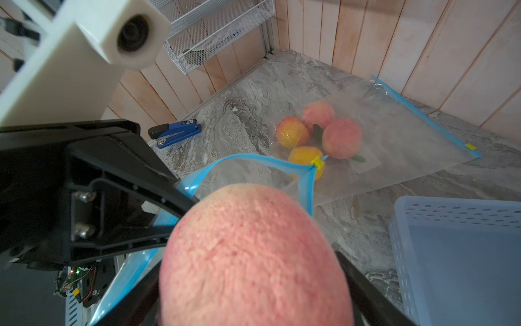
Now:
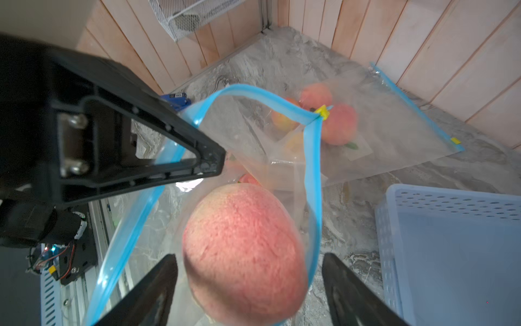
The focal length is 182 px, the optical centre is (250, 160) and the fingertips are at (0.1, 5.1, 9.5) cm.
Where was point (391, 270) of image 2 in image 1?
[409, 290]
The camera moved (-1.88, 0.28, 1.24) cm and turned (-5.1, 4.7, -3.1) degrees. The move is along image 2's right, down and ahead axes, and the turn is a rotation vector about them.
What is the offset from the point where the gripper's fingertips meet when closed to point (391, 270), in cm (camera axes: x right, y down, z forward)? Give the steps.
Same point in image 1: (409, 290)
Lens distortion: small
With the camera's turn undone = (409, 290) rotated by (5.1, -4.7, 3.1) degrees = (371, 267)
Disparity in x = 371 - 391 = -20 px
Pixels from centre = 371 - 250 = 121 px
Depth = (focal length × move right - pixels from centre × move ahead) / disparity = (182 × (-1.88) - 121 × 1.24) / (-20) = (-342.16 - 150.04) / (-20) = -492.2 / (-20) = 24.6 cm
Right of the camera ≈ 19.2 cm
Down from the camera ≈ 13.9 cm
Offset = (right, down, depth) - fingertips = (19.2, 13.9, 24.6) - (0.1, 5.1, 9.5) = (19.1, 8.8, 15.1) cm
Between the fingers? no
